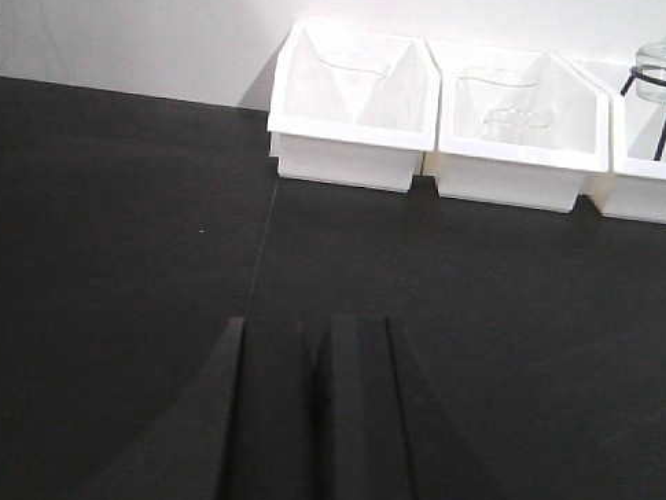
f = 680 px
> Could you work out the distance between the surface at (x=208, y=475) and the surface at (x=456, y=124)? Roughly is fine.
About 583 mm apart.
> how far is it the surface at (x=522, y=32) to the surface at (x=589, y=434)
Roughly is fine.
I'd say 530 mm.
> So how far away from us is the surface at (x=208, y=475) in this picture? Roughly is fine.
75 mm, roughly.
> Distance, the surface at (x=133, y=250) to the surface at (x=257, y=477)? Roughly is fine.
428 mm
